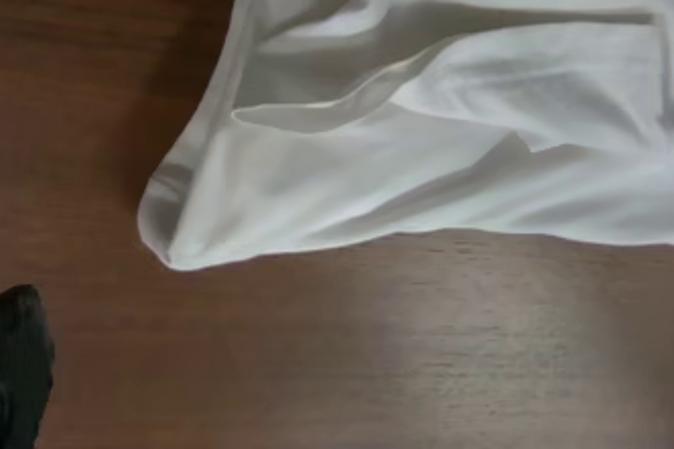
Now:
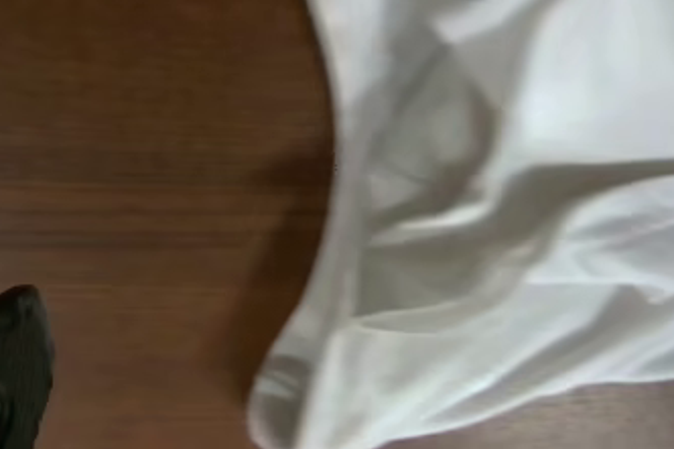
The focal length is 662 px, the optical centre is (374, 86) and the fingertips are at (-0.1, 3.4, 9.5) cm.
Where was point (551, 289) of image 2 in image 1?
[435, 122]
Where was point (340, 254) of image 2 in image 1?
[231, 62]
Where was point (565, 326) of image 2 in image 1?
[449, 165]
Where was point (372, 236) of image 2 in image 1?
[261, 43]
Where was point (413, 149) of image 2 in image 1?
out of view
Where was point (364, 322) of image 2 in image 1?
[242, 113]
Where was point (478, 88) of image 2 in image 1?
out of view
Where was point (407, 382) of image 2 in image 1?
[286, 190]
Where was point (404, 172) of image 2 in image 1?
out of view
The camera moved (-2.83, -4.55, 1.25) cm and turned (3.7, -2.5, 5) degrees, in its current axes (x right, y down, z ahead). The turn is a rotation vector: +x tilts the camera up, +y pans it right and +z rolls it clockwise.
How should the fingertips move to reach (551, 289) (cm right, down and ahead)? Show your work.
Same point in image 1: (435, 122)
Lens distortion: small
Without the rotation = (435, 122) rotated by (-3.7, 2.5, -5) degrees = (469, 159)
Shift in y = 159 − 289 = -130 px
Pixels from centre = 159 − 86 = 73 px
Depth = (focal length × move down − pixels from centre × move ahead) ÷ shift = (662 × (-4.55) − 73 × 1.25) ÷ (-130) = (-3012.1 − 91.25) ÷ (-130) = -3103.35 ÷ (-130) = 23.9 cm
Right of the camera = (x − centre x) × depth ÷ focal length = (551 − 374) × 23.9 ÷ 662 = 6.4 cm
Down from the camera = (y − centre y) × depth ÷ focal length = (289 − 86) × 23.9 ÷ 662 = 7.3 cm
Offset = (right, down, depth) − fingertips = (6.4, 7.3, 23.9) − (-0.1, 3.4, 9.5) = (6.5, 3.9, 14.4) cm
Between the fingers? no
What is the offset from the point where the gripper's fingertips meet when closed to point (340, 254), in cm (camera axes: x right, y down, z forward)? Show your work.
Same point in image 1: (231, 62)
Lens distortion: small
Without the rotation = (231, 62) rotated by (-3.7, 2.5, -5) degrees = (261, 116)
Shift in y = 116 − 254 = -138 px
Pixels from centre = 116 − 86 = 30 px
Depth = (focal length × move down − pixels from centre × move ahead) ÷ shift = (662 × (-4.55) − 30 × 1.25) ÷ (-138) = (-3012.1 − 37.5) ÷ (-138) = -3049.6 ÷ (-138) = 22.1 cm
Right of the camera = (x − centre x) × depth ÷ focal length = (340 − 374) × 22.1 ÷ 662 = -1.1 cm
Down from the camera = (y − centre y) × depth ÷ focal length = (254 − 86) × 22.1 ÷ 662 = 5.6 cm
Offset = (right, down, depth) − fingertips = (-1.1, 5.6, 22.1) − (-0.1, 3.4, 9.5) = (-1.0, 2.2, 12.6) cm
Between the fingers? no
